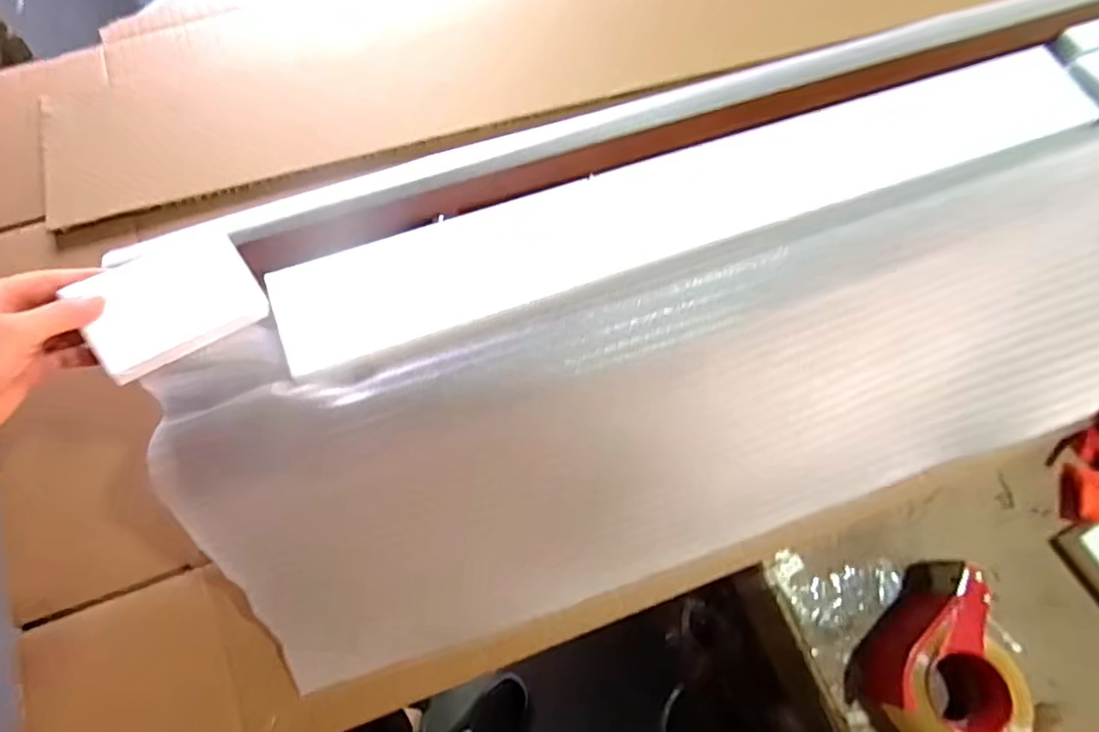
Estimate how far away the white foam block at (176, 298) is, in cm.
41.4
